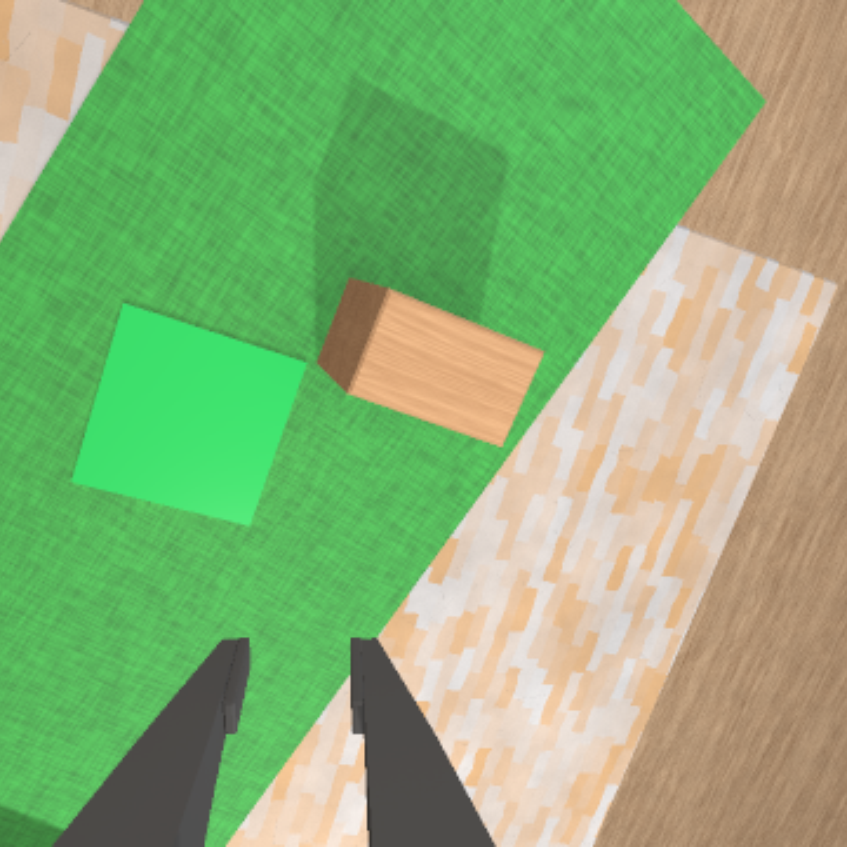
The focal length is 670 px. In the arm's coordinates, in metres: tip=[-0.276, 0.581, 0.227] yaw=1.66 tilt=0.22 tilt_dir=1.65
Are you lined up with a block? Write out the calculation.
Block: at (427, 361)
Going straight down, the gripper lands at: (227, 387)
Gap right in the picture ≈ 0.091 m
Gap up in the picture ≈ 0.024 m
Picture right, in the arm's axes = (cos(yaw), sin(yaw)) = (cos(1.66), sin(1.66)) = (-0.089, 0.996)
Picture up, in the arm's axes = (-sin(yaw), cos(yaw)) = (-0.996, -0.089)
Move = gap right * picture right + gap up * picture up = 0.091 * (-0.089, 0.996) + 0.024 * (-0.996, -0.089) = (-0.032, 0.088) m
New position = tip + move = (-0.276, 0.581) + (-0.032, 0.088) = (-0.308, 0.669) m
Distance to move = sqrt((-0.032)^2 + 0.088^2) = 0.094 m
Lined up (within 0.02 m)? 0.094 >= 0.02, so no
